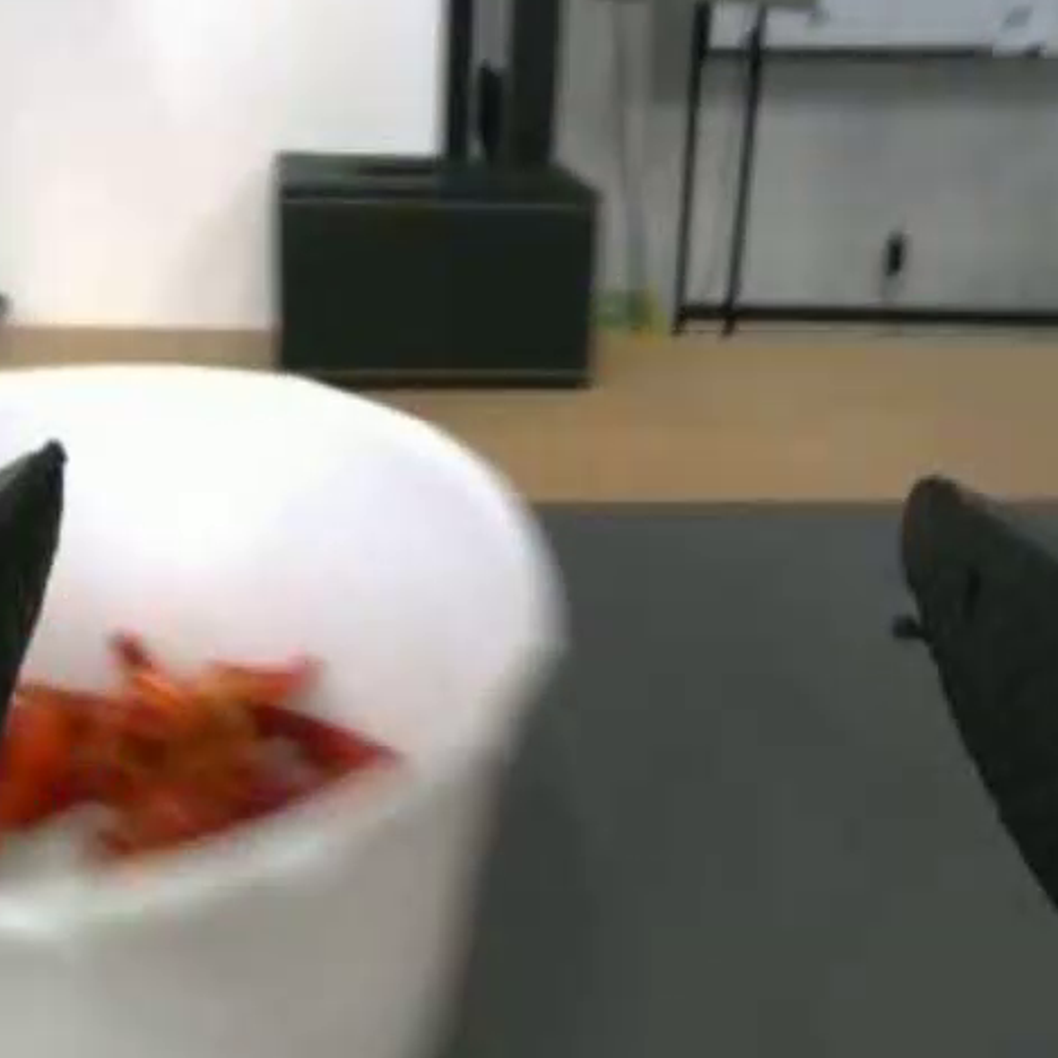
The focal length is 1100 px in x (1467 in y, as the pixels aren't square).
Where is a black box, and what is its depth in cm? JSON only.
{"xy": [421, 270], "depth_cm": 66.9}
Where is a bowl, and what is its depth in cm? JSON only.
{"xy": [181, 1038], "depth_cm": 19.5}
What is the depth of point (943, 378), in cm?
75.2
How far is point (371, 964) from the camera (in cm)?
21.3
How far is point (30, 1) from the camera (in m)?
0.735
